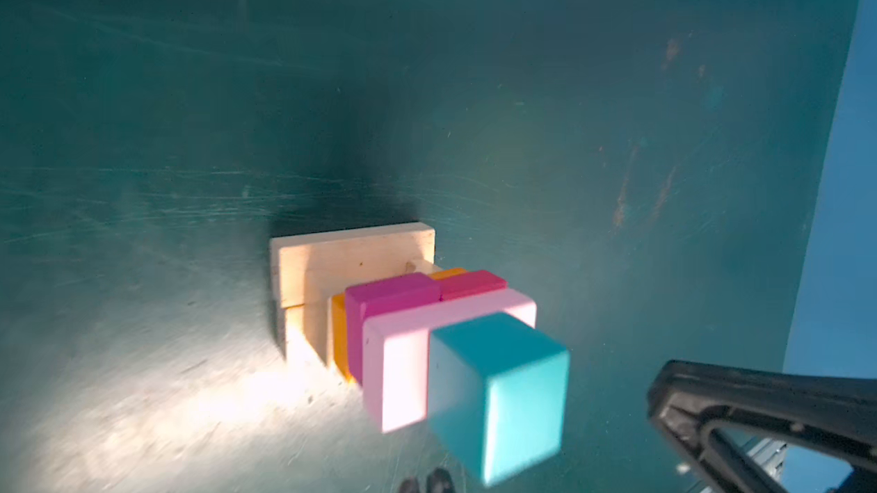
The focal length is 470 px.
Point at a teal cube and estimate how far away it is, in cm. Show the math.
Position in the image: (499, 366)
Edges: (428, 399), (565, 399)
Size in the image = 565 − 428 = 137 px
True size ≈ 4.1 cm
Depth = focal length × true size / size in the image = 470 × 4.1 / 137 = 14.1 cm
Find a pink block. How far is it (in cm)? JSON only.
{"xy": [393, 332], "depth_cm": 14.6}
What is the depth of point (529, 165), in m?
0.275
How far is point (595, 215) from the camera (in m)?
0.317
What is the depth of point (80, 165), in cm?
16.2
